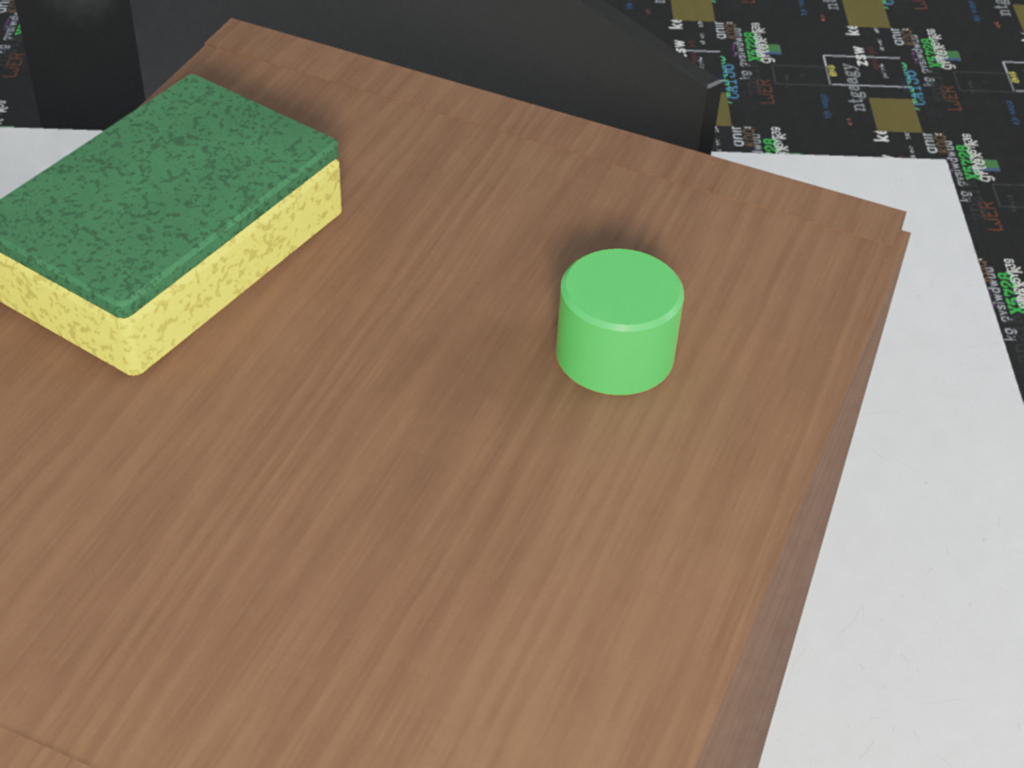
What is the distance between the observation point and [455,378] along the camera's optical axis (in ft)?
1.339

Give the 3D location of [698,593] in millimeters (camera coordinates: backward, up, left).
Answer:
(-361, -49, -44)

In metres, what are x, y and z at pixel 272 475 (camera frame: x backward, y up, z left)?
(-0.382, -0.023, 0.059)

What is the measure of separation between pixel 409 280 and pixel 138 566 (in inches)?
4.68

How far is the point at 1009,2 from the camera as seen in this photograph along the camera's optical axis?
269.1 centimetres

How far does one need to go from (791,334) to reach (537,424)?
0.261ft

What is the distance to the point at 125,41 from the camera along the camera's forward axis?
6.405 ft

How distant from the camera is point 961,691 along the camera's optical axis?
0.932 meters

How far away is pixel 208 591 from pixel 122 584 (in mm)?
20

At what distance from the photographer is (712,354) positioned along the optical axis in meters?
0.418

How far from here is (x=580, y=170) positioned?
0.474 metres

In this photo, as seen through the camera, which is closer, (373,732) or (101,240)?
(373,732)

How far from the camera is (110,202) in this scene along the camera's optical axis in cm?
41.2

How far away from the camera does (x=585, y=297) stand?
39.5 cm

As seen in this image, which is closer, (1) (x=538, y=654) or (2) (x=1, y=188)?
(1) (x=538, y=654)

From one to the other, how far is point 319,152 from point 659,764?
197mm
